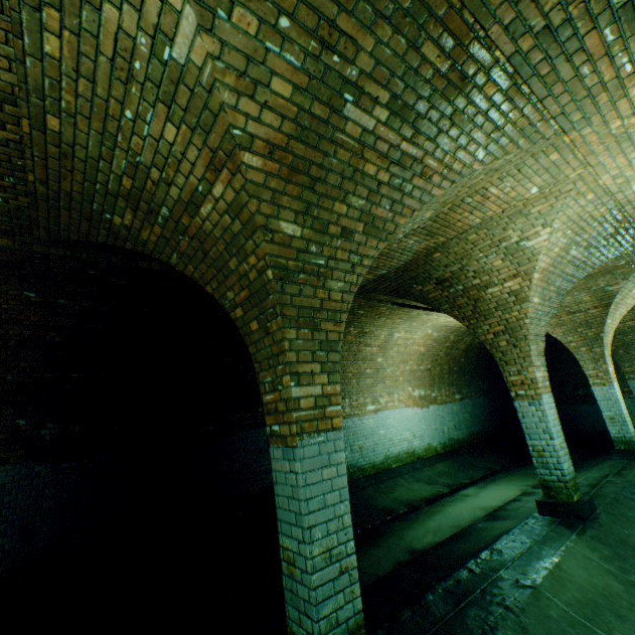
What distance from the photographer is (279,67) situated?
1.97 m

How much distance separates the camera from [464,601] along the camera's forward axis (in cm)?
335

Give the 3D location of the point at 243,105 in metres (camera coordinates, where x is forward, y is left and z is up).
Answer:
(2.00, 0.47, 1.33)

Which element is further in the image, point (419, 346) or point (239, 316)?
point (419, 346)

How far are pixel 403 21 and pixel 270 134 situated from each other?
1.08 m

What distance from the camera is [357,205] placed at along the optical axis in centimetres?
281

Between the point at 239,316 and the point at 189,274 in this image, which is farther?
the point at 189,274

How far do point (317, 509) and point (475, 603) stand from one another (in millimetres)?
2348

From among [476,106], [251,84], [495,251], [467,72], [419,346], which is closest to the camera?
[251,84]

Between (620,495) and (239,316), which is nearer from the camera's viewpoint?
(239,316)

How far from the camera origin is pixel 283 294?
2.60 meters

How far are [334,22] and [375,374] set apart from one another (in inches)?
362

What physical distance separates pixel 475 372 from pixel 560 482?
9.32 meters

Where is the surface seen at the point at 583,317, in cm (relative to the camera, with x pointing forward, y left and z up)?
(867, -712, 0)

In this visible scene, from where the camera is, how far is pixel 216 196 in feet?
8.13

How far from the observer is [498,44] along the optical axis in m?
2.19

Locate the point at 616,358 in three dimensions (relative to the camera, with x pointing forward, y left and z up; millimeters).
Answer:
(11792, -10887, -1498)

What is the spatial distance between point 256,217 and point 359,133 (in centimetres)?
103

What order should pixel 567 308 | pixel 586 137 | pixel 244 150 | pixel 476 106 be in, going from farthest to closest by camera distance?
pixel 567 308, pixel 586 137, pixel 476 106, pixel 244 150

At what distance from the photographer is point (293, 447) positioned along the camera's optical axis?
2511mm

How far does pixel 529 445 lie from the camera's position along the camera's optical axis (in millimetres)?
5597

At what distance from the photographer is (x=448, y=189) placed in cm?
338

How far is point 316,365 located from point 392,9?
8.09ft
